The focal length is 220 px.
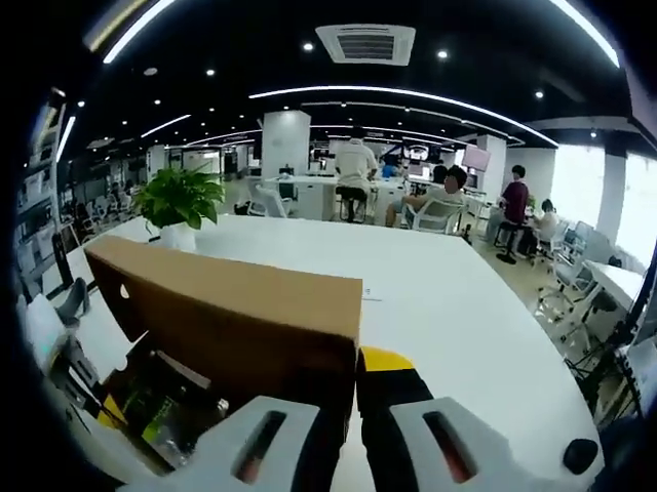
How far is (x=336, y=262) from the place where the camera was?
670 mm

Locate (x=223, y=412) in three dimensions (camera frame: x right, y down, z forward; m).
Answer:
(-0.134, 0.178, 0.158)

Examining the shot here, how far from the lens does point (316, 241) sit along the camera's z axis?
2.712 ft

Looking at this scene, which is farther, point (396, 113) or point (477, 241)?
point (396, 113)

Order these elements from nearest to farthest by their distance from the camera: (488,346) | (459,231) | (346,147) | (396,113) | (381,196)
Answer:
(488,346) < (346,147) < (381,196) < (459,231) < (396,113)

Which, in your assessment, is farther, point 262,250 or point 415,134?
point 415,134

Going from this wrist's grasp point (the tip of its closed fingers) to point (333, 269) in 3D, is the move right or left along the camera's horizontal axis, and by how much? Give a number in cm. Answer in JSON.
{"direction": "left", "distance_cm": 4.8}

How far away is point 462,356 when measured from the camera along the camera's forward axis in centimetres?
33.2

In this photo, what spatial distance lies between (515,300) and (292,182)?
325.9 centimetres

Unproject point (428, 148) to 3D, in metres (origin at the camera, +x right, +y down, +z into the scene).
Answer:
(1.308, -1.619, 2.972)

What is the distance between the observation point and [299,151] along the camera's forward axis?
17.143ft

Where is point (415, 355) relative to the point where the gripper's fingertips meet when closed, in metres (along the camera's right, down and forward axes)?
(0.114, 0.133, 0.216)

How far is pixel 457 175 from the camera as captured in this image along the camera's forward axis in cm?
196.6

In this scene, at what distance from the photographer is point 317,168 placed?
5.513 metres

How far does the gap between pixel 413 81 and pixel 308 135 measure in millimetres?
3187

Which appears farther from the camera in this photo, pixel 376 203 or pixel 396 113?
pixel 396 113

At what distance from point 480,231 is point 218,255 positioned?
4.410m

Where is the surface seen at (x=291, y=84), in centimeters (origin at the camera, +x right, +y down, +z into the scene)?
(-106.6, -324.2, 320.6)

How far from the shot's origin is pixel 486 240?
350.0 cm

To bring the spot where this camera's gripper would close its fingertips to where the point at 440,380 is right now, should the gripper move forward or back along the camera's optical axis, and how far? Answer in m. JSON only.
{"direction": "forward", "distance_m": 0.159}

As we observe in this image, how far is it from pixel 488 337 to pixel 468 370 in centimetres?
11.8

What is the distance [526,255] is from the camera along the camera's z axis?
9.522 feet

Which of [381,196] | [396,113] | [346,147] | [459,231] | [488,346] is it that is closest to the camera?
[488,346]

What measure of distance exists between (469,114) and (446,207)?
148.65 inches

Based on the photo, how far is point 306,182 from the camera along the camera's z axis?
3.188 metres

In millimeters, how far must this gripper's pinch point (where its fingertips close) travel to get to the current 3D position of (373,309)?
353

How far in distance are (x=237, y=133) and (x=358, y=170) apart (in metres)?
4.763
